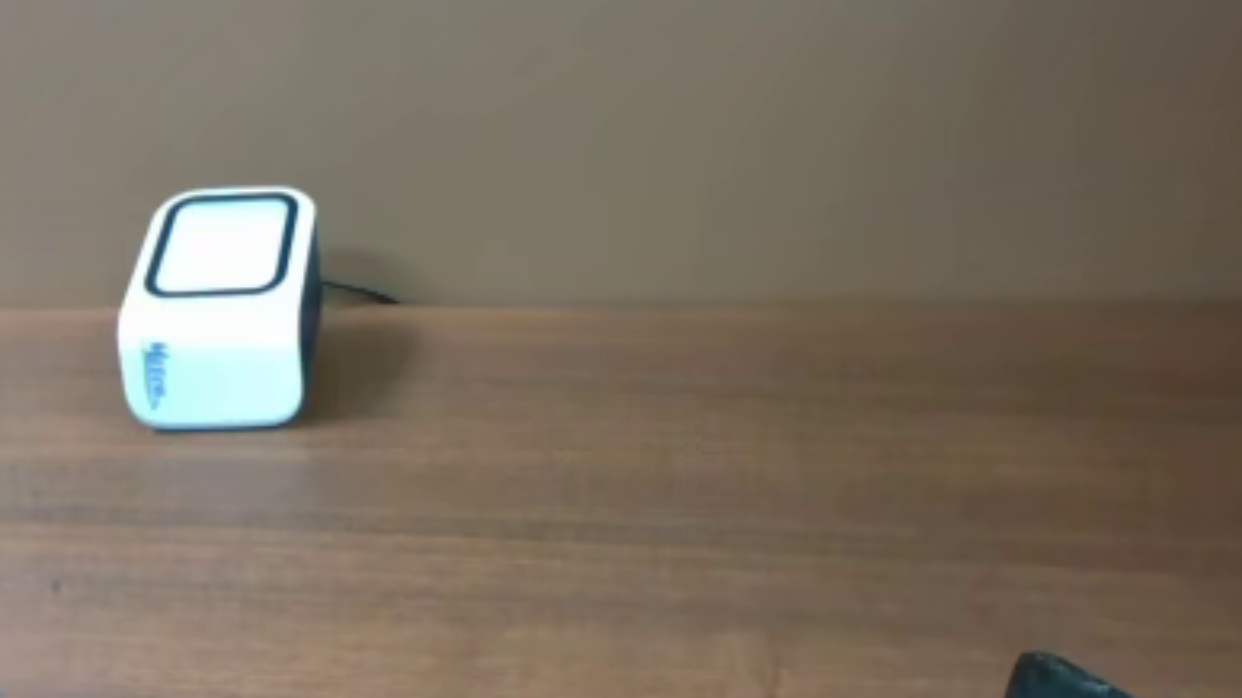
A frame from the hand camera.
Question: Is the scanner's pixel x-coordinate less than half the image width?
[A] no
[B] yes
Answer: B

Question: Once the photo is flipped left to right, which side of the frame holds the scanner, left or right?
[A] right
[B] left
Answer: A

